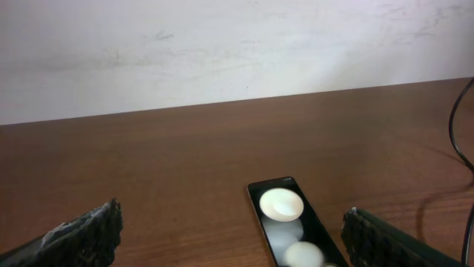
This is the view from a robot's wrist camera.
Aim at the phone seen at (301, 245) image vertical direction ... Down
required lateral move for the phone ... Right
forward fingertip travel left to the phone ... 11.0 centimeters
